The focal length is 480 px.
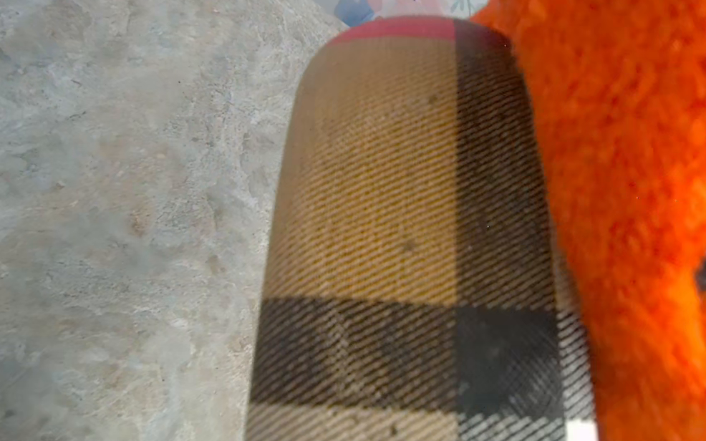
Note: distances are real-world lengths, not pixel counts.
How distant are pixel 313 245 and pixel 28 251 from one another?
1.154 feet

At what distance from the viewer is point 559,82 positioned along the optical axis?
2.56 inches

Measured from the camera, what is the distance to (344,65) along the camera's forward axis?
0.094 metres

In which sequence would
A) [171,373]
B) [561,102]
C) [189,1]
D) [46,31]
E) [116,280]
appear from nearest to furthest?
[561,102], [171,373], [116,280], [46,31], [189,1]

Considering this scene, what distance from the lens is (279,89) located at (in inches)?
20.89

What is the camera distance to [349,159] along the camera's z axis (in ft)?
0.277

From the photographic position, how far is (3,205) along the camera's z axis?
376mm

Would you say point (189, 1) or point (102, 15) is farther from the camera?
point (189, 1)

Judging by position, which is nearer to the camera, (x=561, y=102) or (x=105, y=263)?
(x=561, y=102)

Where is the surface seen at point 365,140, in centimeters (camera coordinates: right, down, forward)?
(0.3, -1.3, 8.5)

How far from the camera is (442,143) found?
0.082 m

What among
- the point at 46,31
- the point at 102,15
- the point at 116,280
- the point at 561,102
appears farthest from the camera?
the point at 102,15

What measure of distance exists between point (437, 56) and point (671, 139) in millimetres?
45

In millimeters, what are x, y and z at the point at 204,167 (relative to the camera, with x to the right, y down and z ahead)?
(-126, -44, 446)

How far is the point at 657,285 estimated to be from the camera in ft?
0.202

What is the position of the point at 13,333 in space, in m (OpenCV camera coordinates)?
(-0.207, 0.065, 0.333)

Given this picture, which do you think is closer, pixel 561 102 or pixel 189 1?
pixel 561 102

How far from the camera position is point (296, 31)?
0.595m

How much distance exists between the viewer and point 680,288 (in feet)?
0.204

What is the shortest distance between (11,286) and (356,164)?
0.346 metres

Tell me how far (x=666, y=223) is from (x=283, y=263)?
5.8 centimetres

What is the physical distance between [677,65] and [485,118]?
32 mm

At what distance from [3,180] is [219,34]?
0.831 ft
